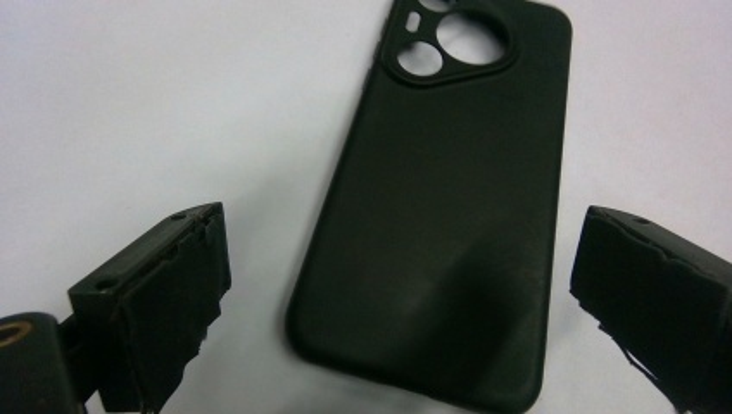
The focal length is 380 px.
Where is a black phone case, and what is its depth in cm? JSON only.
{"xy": [418, 313], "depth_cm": 10.9}
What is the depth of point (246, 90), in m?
0.145
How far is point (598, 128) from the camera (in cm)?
14.7
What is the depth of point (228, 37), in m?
0.154
